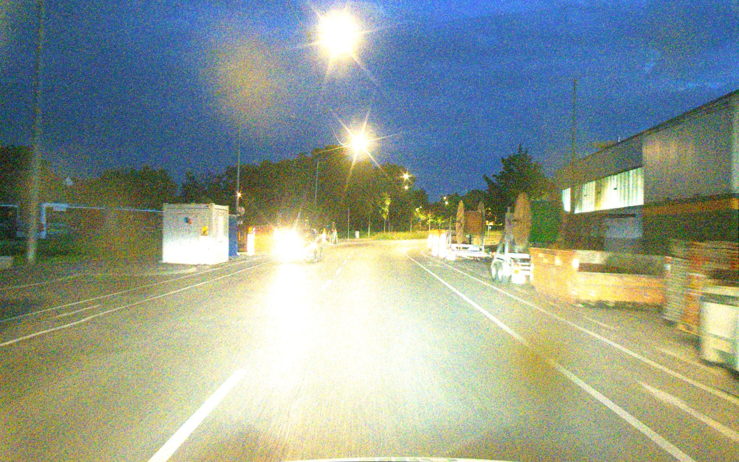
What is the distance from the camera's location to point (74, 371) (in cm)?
694

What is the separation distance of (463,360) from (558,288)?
831 centimetres

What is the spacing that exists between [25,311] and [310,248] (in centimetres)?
1772

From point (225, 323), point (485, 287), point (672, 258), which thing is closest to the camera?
point (225, 323)

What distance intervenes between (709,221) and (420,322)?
47.3 feet

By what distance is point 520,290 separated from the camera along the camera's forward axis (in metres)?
16.7

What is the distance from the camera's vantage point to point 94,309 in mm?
12112

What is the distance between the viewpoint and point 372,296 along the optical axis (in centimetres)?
1418

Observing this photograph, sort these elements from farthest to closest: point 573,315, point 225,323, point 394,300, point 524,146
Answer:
point 524,146 → point 394,300 → point 573,315 → point 225,323

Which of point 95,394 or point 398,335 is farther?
point 398,335

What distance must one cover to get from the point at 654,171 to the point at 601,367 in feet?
62.6

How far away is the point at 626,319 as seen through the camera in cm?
1179

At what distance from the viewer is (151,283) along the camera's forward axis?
1742cm

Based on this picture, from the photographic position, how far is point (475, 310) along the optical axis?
1205 cm

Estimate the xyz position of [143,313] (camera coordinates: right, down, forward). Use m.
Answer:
(-4.33, 1.53, 11.59)

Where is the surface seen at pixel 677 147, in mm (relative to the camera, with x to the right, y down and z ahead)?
(10976, -2757, 22615)

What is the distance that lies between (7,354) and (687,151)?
70.2 feet

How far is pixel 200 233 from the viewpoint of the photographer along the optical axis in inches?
1077

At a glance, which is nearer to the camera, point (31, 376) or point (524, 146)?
point (31, 376)

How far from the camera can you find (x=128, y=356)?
25.0 ft

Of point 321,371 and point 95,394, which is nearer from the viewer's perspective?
point 95,394

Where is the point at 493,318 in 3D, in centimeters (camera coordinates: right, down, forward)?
(212, 156, 1118)

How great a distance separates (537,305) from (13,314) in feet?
34.1
